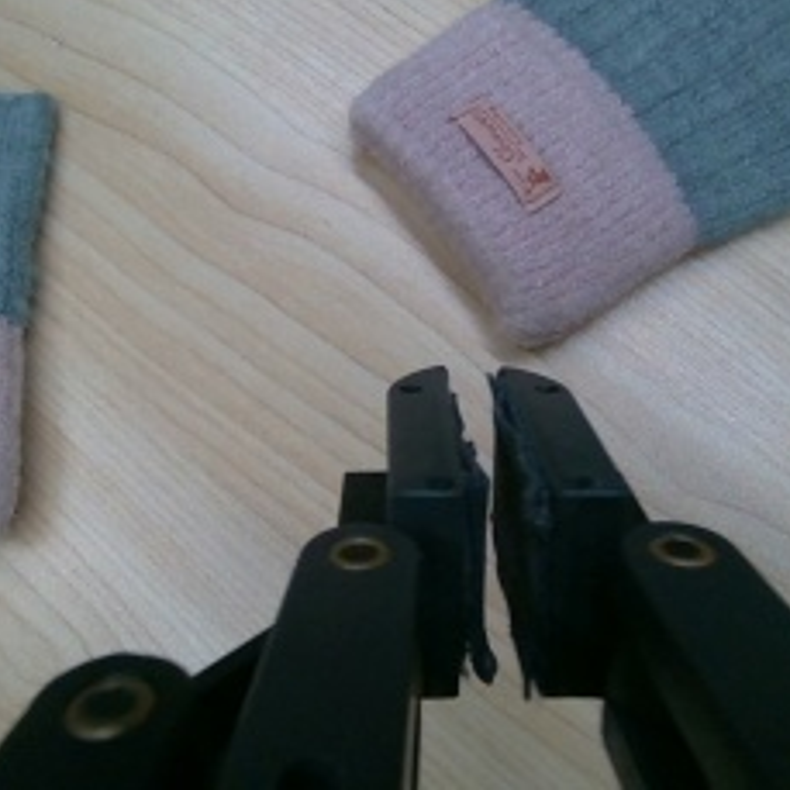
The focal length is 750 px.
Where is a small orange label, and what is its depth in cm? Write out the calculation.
Location: (505, 146)
Edges: (470, 104), (548, 201)
Apparent size = √((548 - 470)² + (201 - 104)²) = 124 px
Actual size ≈ 3.1 cm
Depth = focal length × actual size / apparent size = 750 × 3.1 / 124 = 18.8 cm
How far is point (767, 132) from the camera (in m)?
0.188
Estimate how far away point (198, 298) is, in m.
0.190
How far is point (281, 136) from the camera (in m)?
0.199
